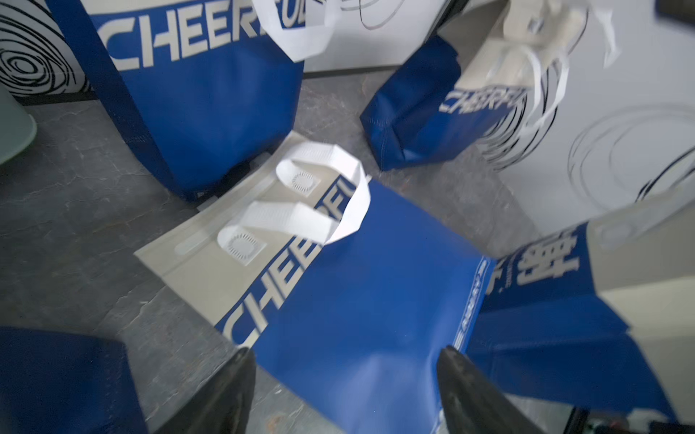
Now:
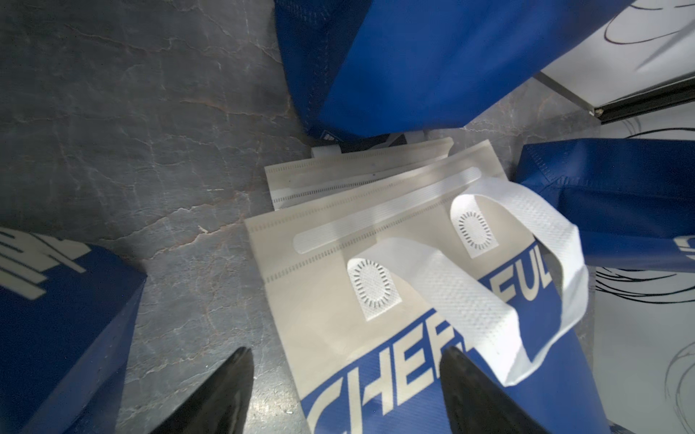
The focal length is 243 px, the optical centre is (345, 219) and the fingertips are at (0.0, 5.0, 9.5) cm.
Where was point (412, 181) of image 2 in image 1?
[253, 181]
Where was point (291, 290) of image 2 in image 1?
[185, 275]
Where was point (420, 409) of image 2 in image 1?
[302, 291]
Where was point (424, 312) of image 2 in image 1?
[286, 242]
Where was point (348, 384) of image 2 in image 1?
[247, 304]
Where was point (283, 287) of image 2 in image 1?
[178, 275]
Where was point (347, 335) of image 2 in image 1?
[235, 280]
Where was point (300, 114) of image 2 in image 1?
[177, 193]
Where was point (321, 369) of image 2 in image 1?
[224, 305]
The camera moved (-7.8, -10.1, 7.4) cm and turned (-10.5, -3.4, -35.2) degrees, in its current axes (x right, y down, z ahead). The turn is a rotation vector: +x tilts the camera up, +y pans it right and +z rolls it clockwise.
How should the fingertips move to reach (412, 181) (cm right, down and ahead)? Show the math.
In image 1: (253, 181)
Lens distortion: small
Without the rotation = (253, 181) rotated by (10.5, 3.4, 35.2) degrees = (317, 92)
Shift in x = 317 − 412 = -95 px
Pixels from centre = 317 − 345 = -28 px
Depth = (focal length × move right − pixels from centre × move ahead) / shift = (243 × (-7.8) − (-28) × 7.4) / (-95) = (-1895.4 − (-207.2)) / (-95) = -1688.2 / (-95) = 17.8 cm
Right of the camera ≈ 5.0 cm
Down from the camera ≈ -2.6 cm
From the fingertips = (right, down, depth) − fingertips = (5.0, -2.6, 17.8) − (0.0, 5.0, 9.5) = (5.0, -7.6, 8.3) cm
Between the fingers? no
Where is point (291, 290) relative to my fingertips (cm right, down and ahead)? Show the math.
In image 1: (185, 275)
Lens distortion: small
Without the rotation = (185, 275) rotated by (10.5, 3.4, 35.2) degrees = (213, 136)
Shift in y = 136 − 290 = -154 px
Pixels from centre = 136 − 219 = -83 px
Depth = (focal length × move down − pixels from centre × move ahead) / shift = (243 × (-10.1) − (-83) × 7.4) / (-154) = (-2454.3 − (-614.2)) / (-154) = -1840.1 / (-154) = 11.9 cm
Right of the camera ≈ -2.6 cm
Down from the camera ≈ 3.3 cm
From the fingertips = (right, down, depth) − fingertips = (-2.6, 3.3, 11.9) − (0.0, 5.0, 9.5) = (-2.6, -1.7, 2.4) cm
Between the fingers? no
